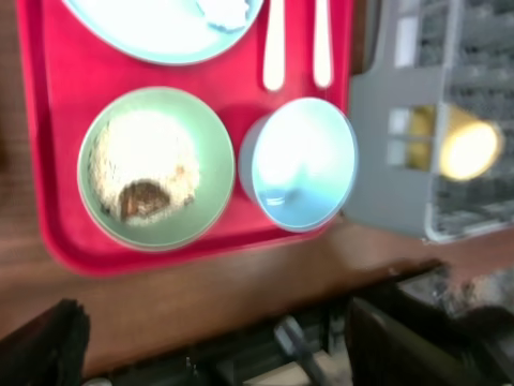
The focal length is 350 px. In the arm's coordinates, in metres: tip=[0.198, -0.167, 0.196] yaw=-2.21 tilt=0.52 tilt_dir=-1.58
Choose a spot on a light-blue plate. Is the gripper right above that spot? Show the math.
Light-blue plate: pixel (157, 30)
Where the gripper would land: (111, 201)
Error right in the picture ≈ 0.044 m
Error up in the picture ≈ 0.134 m
Picture right, in the arm's axes = (cos(yaw), sin(yaw)) = (cos(-2.21), sin(-2.21)) = (-0.597, -0.803)
Picture up, in the arm's axes = (-sin(yaw), cos(yaw)) = (0.803, -0.597)
Move = error right × picture right + error up × picture up = 0.044 × (-0.597, -0.803) + 0.134 × (0.803, -0.597) = (0.081, -0.115) m
Target = tip + move = (0.198, -0.167) + (0.081, -0.115) = (0.279, -0.282) m
Length of the move = √(0.081² + (-0.115)²) = 0.141 m
Lined up (within 0.02 m)? 0.141 ≥ 0.02, so no
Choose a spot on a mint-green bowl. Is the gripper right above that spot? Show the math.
Mint-green bowl: pixel (171, 232)
Where the gripper would land: (111, 201)
Error right in the picture ≈ 0.047 m
Error up in the picture ≈ -0.028 m
Picture right, in the arm's axes = (cos(yaw), sin(yaw)) = (cos(-2.21), sin(-2.21)) = (-0.597, -0.803)
Picture up, in the arm's axes = (-sin(yaw), cos(yaw)) = (0.803, -0.597)
Move = error right × picture right + error up × picture up = 0.047 × (-0.597, -0.803) + (-0.028) × (0.803, -0.597) = (-0.051, -0.021) m
Target = tip + move = (0.198, -0.167) + (-0.051, -0.021) = (0.147, -0.188) m
Length of the move = √((-0.051)² + (-0.021)²) = 0.055 m
Lined up (within 0.02 m)? 0.055 ≥ 0.02, so no
